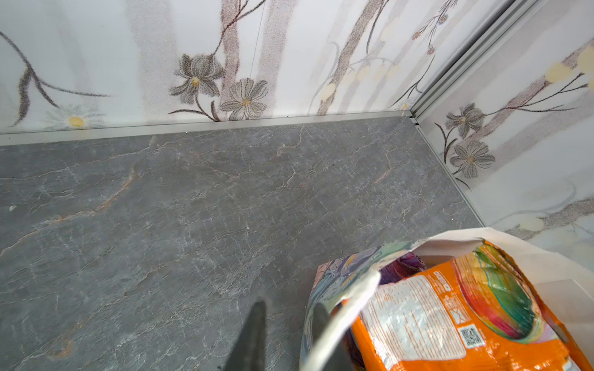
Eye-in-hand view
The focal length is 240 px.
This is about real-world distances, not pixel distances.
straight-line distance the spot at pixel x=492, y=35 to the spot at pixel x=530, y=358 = 0.701 meters.
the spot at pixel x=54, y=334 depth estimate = 0.253 meters.
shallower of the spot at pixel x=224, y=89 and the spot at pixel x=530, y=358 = The spot at pixel x=530, y=358.
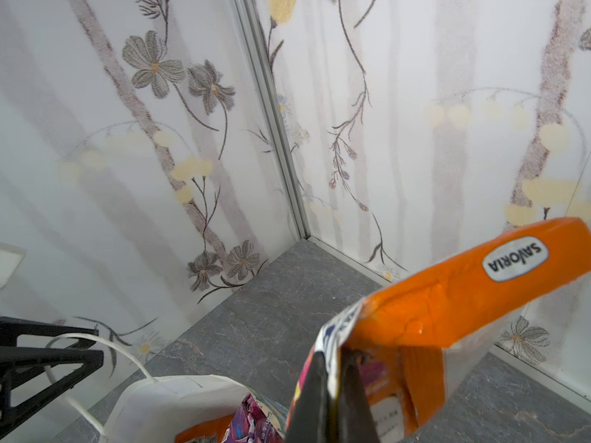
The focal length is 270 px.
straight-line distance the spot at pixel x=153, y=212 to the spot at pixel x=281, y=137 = 0.327 meters.
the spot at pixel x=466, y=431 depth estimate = 0.416 meters.
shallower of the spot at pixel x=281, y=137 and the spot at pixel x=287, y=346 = The spot at pixel x=287, y=346.
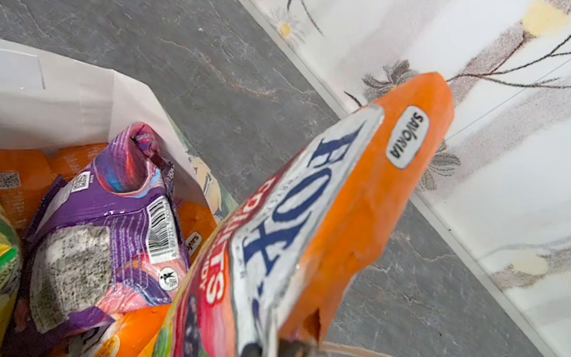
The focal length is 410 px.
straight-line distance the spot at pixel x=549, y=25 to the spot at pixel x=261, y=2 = 0.383 meters.
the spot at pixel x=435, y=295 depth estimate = 0.590 meters.
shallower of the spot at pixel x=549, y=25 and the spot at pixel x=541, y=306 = The spot at pixel x=549, y=25.
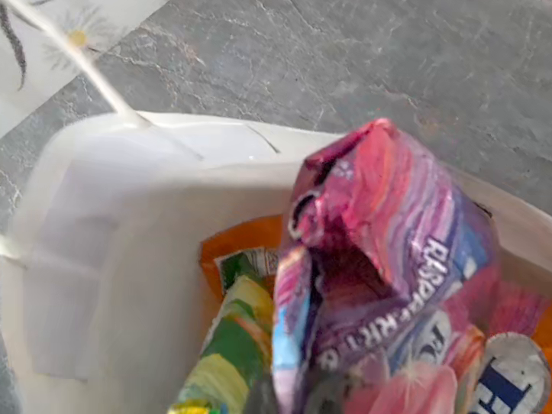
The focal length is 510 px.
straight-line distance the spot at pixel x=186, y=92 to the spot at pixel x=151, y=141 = 0.296 meters.
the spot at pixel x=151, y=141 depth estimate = 0.193 meters.
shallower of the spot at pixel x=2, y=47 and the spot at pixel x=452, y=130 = The spot at pixel x=452, y=130.
